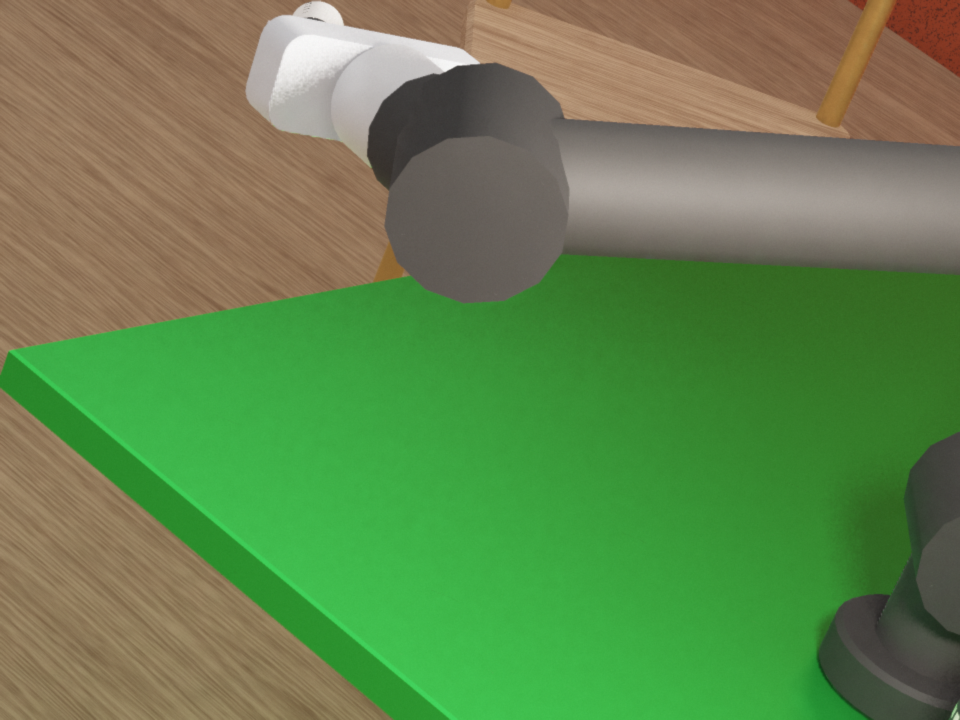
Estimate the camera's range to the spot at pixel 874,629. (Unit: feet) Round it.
7 ft
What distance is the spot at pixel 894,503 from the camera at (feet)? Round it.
8 ft
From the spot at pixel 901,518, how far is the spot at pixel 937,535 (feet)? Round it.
1 ft
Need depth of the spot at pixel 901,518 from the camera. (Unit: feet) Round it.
8 ft
